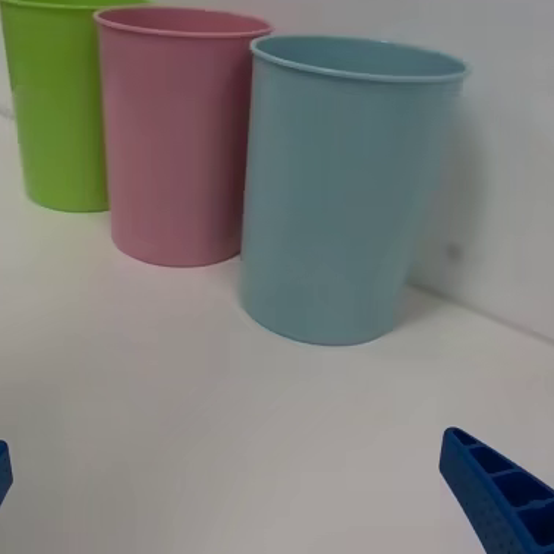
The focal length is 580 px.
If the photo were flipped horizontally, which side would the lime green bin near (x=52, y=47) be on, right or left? right
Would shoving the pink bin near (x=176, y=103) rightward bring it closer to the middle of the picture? yes
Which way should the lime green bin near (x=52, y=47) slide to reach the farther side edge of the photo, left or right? right
